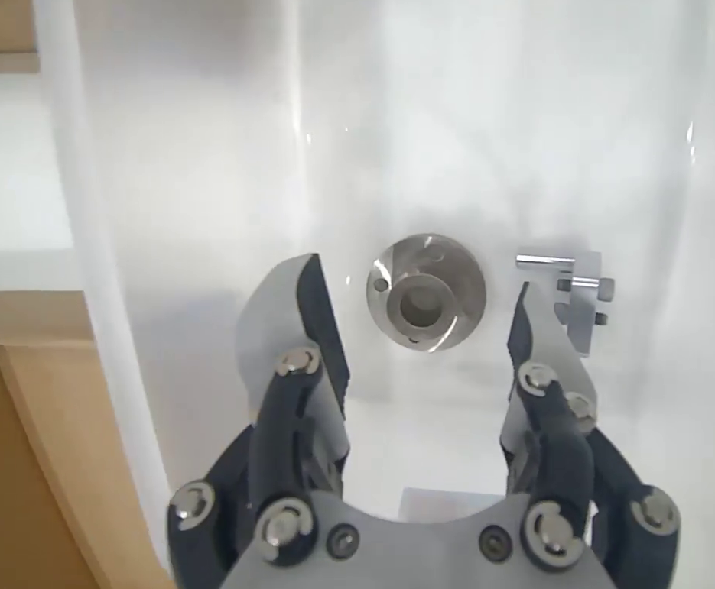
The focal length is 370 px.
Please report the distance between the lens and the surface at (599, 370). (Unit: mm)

159 mm

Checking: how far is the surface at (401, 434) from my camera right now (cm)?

19.4 cm

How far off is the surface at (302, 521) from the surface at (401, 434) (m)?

0.140 m

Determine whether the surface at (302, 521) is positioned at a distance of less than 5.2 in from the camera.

Yes

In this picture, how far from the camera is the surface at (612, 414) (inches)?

6.4 in

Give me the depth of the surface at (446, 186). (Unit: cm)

15.4 cm

